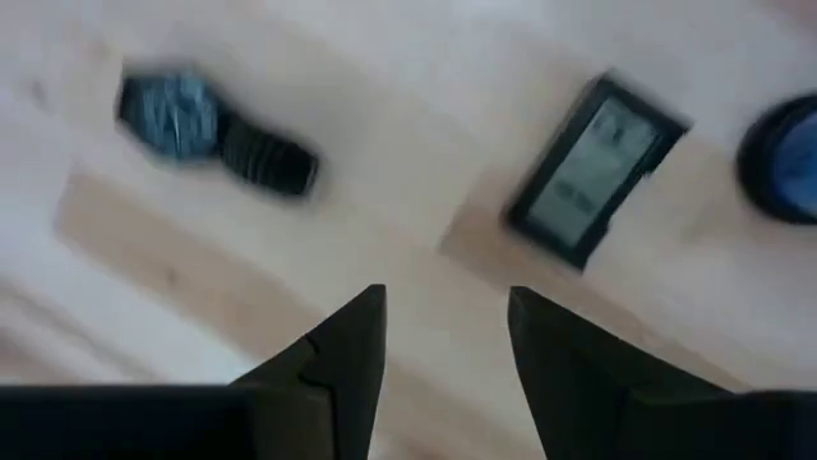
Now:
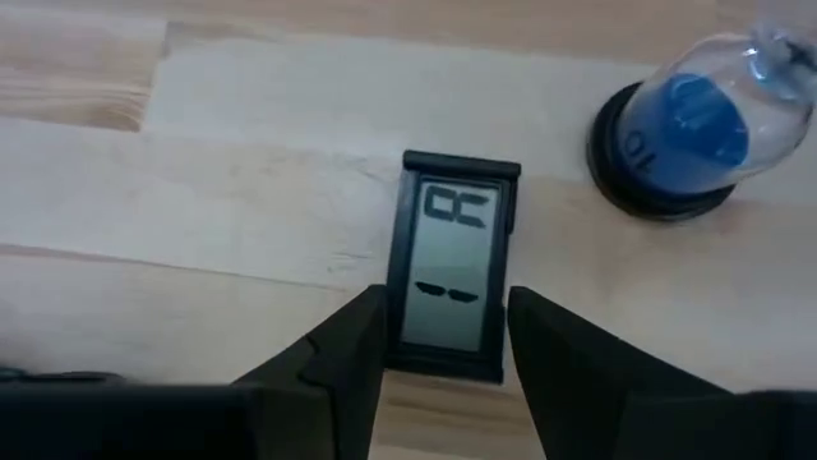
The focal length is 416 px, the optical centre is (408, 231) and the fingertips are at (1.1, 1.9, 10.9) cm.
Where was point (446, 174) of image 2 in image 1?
[627, 105]
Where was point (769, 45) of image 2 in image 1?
out of view
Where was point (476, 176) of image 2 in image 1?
[648, 119]
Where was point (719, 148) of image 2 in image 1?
out of view
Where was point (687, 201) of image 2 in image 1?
[799, 214]
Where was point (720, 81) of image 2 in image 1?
out of view
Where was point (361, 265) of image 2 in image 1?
[519, 139]
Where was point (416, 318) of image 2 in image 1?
[543, 206]
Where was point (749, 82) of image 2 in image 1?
out of view
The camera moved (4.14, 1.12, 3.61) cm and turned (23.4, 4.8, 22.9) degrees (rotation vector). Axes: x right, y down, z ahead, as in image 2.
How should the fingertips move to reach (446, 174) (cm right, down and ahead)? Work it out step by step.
Same point in image 1: (627, 105)
Lens distortion: small
With the camera's turn undone = (627, 105) rotated by (-23.4, -4.8, -22.9) degrees = (544, 215)
Shift in x = 544 - 446 = 98 px
Pixels from centre = 544 - 408 = 136 px
Depth = (focal length * move right - pixels from centre * move ahead) / shift = (416 * 4.14 - 136 * 3.61) / 98 = (1722.24 - 490.96) / 98 = 1231.28 / 98 = 12.6 cm
Right of the camera = (x - centre x) * depth / focal length = (446 - 408) * 12.6 / 416 = 1.2 cm
Down from the camera = (y - centre y) * depth / focal length = (174 - 231) * 12.6 / 416 = -1.7 cm
Offset = (right, down, depth) - fingertips = (1.2, -1.7, 12.6) - (1.1, 1.9, 10.9) = (0.1, -3.6, 1.7) cm
Between the fingers? no
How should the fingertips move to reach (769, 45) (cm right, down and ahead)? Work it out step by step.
Same point in image 1: out of view, so can't triangulate
Depth by eye ~ 9.6 cm
Right of the camera = (x - centre x) * depth / focal length = (769 - 408) * 9.6 / 416 = 8.3 cm
Down from the camera = (y - centre y) * depth / focal length = (45 - 231) * 9.6 / 416 = -4.3 cm
Offset = (right, down, depth) - fingertips = (8.3, -4.3, 9.6) - (1.1, 1.9, 10.9) = (7.2, -6.2, -1.3) cm
Between the fingers? no
